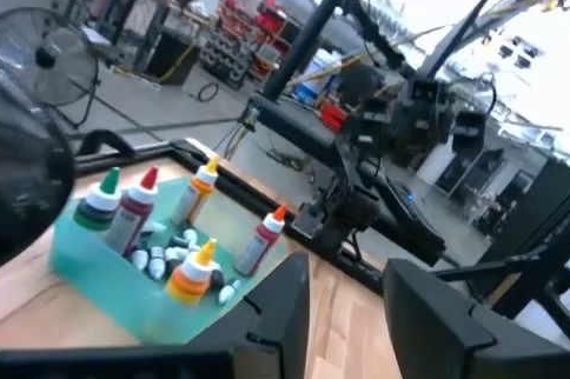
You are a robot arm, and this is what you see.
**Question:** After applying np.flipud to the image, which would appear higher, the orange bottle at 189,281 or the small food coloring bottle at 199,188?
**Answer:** The orange bottle

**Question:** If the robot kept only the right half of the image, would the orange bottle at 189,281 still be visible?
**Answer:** No

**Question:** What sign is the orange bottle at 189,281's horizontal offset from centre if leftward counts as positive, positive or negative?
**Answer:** Positive

